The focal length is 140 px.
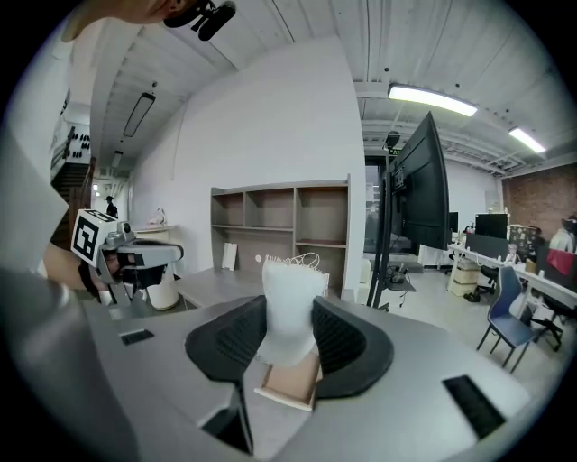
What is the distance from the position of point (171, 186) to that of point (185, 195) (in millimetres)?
407

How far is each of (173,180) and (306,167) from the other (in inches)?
63.92

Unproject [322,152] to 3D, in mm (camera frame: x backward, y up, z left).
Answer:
(-703, 434, -176)

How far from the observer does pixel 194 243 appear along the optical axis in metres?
1.169

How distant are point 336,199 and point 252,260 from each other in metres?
0.685

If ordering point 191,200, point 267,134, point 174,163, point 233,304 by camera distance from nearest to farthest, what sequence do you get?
point 233,304
point 267,134
point 191,200
point 174,163

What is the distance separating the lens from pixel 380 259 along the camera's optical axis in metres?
1.160

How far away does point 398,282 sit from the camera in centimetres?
91.3

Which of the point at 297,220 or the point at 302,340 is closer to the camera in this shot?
the point at 302,340

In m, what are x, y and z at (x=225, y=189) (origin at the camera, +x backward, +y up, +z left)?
(-0.959, 0.300, 0.503)

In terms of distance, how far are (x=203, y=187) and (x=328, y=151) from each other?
3.511 feet

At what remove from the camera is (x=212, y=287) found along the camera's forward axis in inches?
26.69

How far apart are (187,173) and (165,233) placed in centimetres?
65.2

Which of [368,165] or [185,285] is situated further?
[368,165]

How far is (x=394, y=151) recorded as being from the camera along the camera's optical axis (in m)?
2.147

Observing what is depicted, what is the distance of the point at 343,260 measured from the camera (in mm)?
718

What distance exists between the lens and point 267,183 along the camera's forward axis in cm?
83.5

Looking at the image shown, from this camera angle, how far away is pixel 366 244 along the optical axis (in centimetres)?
319.2

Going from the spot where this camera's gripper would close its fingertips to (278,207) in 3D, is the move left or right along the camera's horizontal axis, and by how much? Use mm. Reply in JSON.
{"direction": "left", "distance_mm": 75}

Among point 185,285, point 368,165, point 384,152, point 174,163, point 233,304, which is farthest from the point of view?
point 368,165

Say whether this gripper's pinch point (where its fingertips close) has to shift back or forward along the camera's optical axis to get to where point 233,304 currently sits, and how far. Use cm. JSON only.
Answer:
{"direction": "back", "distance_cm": 2.4}

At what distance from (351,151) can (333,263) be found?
2.085ft

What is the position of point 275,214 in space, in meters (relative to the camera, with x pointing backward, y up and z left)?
(-0.842, 0.093, 0.100)

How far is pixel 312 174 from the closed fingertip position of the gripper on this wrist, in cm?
73.5

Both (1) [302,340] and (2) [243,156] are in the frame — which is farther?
(2) [243,156]

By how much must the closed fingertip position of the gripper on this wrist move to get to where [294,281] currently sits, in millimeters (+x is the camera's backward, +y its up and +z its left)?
(7, 13, -9)

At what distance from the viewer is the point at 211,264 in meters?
1.096
